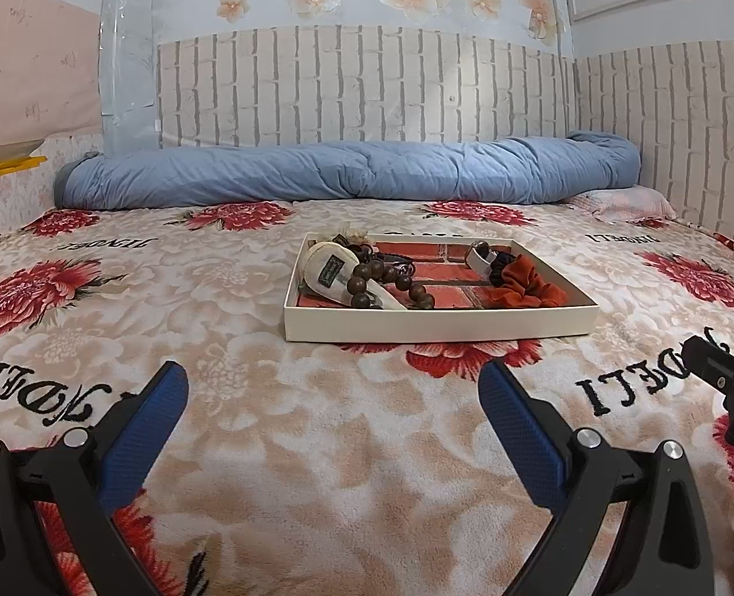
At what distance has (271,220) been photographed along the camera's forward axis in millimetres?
750

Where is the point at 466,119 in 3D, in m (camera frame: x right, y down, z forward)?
(0.421, -0.708, 1.269)

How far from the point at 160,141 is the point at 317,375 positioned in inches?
53.13

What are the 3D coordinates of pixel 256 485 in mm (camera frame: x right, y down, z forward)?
(-60, 109, 175)

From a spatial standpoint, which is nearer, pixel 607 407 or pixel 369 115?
pixel 607 407

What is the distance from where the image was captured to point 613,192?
34.78 inches

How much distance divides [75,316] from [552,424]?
1.455 feet

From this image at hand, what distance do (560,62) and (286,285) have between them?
5.343ft

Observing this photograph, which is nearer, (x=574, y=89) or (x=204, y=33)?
(x=204, y=33)

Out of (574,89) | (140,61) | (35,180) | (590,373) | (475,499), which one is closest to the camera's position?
(475,499)

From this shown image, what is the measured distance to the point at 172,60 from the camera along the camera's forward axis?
1004mm

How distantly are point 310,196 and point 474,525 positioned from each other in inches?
34.31

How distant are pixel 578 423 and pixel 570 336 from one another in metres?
0.143

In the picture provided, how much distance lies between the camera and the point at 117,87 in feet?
3.222

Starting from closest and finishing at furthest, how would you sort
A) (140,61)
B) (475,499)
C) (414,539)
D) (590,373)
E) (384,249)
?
(414,539)
(475,499)
(590,373)
(384,249)
(140,61)

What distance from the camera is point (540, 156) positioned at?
3.112 ft

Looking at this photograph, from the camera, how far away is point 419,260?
0.515 meters

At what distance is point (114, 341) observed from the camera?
280 millimetres

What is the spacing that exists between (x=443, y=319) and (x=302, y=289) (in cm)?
17.3

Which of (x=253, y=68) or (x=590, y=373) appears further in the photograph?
(x=253, y=68)

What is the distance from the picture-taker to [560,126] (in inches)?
51.55

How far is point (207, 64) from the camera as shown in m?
1.042

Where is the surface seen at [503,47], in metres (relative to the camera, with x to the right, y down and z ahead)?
(0.613, -1.029, 1.138)
